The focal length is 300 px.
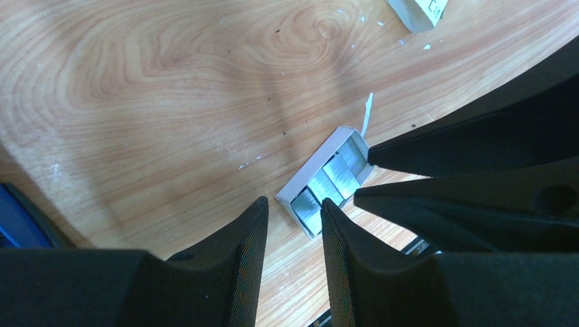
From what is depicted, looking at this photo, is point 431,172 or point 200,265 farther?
point 431,172

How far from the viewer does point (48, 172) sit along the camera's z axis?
10.3 centimetres

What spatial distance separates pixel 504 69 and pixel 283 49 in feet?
0.74

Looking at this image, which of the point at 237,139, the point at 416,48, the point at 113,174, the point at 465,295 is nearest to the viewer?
the point at 465,295

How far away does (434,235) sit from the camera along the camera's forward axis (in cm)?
12.8

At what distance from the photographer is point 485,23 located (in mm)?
227

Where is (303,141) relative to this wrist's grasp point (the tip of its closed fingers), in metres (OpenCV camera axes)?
(0.005, -0.032, 0.009)

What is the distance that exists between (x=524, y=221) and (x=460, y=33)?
0.17 meters

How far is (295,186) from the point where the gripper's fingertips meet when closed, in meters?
0.009

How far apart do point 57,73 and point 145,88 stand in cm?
2.7

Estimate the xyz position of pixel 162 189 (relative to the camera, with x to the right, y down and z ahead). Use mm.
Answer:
(-56, 10, 125)

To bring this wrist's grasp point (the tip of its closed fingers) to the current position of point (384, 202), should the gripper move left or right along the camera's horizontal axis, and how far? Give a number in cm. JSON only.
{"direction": "right", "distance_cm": 3.9}

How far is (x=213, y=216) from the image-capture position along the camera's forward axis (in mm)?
140

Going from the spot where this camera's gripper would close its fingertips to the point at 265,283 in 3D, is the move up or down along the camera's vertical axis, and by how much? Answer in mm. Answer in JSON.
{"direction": "down", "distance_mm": 46}

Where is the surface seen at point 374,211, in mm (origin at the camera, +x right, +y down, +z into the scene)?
(37, 21, 136)

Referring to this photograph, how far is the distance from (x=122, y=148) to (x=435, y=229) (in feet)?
0.43

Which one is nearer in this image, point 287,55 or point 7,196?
point 7,196

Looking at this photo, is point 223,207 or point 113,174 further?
point 223,207

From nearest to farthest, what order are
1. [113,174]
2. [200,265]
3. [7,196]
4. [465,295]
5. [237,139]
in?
[465,295] < [200,265] < [7,196] < [113,174] < [237,139]

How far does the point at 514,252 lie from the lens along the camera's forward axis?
10.4 cm

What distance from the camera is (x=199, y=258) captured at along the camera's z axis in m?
0.07

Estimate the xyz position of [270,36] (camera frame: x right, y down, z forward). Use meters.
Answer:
(-0.012, -0.061, 0.137)

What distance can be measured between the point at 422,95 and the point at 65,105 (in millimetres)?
199

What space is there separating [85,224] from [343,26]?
152 mm

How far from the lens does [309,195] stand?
5.99 inches

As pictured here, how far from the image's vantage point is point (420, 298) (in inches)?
1.48

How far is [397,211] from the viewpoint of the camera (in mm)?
126
